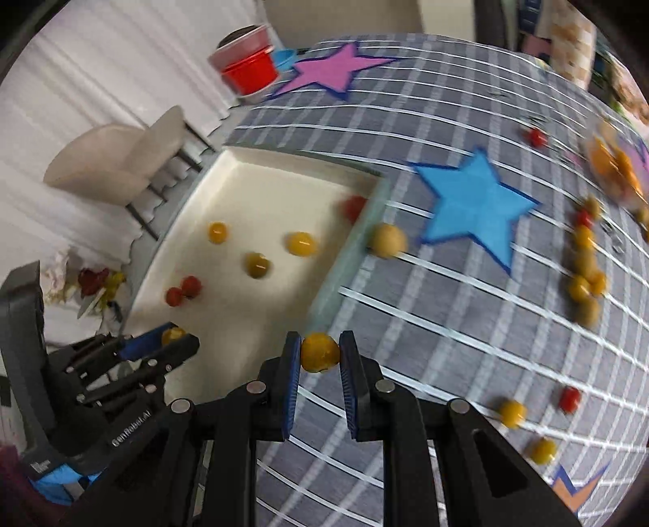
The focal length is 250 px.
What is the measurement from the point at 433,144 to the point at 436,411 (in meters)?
0.239

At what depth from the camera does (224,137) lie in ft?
4.258

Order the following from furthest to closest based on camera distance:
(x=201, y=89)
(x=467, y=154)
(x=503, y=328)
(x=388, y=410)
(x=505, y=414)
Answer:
(x=201, y=89), (x=467, y=154), (x=503, y=328), (x=505, y=414), (x=388, y=410)

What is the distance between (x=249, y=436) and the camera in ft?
0.174

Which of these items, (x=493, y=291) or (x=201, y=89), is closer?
(x=493, y=291)

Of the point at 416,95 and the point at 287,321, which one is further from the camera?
the point at 416,95

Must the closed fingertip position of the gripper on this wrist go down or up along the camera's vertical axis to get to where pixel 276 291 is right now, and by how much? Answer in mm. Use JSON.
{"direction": "up", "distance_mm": 24}

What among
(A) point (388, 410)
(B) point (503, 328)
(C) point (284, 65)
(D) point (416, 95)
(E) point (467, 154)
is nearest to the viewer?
(A) point (388, 410)

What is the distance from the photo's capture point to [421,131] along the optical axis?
215mm

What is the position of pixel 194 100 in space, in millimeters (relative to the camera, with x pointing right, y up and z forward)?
(-769, 1095, 1120)

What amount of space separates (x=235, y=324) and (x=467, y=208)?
0.228 meters

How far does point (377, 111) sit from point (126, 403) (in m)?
0.354

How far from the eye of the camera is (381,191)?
17.5 cm

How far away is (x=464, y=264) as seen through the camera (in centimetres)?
16.9

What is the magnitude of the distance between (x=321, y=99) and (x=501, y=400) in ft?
1.274

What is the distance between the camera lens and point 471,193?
0.181 meters

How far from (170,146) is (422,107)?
0.868 metres

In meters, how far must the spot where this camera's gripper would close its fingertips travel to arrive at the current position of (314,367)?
0.018

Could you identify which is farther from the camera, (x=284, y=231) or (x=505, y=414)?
(x=284, y=231)

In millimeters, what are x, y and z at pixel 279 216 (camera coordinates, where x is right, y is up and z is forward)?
(-38, 58, 235)

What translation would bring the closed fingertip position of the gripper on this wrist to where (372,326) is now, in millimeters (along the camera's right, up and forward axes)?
(39, -1, 50)

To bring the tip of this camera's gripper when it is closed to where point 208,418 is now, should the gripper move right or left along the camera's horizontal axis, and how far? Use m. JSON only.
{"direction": "left", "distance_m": 0.034}

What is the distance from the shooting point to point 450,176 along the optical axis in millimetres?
192

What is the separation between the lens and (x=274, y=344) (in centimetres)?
19.7

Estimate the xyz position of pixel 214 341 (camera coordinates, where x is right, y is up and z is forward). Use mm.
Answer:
(-99, -62, 217)

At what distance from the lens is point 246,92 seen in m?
1.226

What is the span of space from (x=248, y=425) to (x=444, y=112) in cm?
32.1
